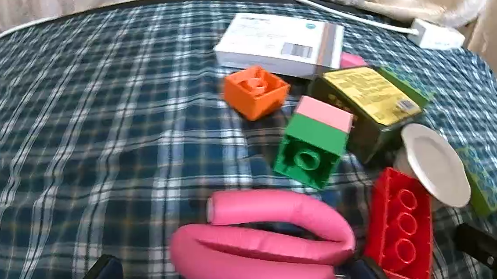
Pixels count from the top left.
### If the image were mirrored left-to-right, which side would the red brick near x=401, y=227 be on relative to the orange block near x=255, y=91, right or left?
Left

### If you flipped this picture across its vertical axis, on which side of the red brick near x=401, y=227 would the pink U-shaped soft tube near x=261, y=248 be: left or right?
Right

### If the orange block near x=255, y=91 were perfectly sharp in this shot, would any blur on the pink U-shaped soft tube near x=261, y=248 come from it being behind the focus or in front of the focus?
In front of the focus

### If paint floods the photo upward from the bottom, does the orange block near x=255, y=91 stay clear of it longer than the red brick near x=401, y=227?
Yes

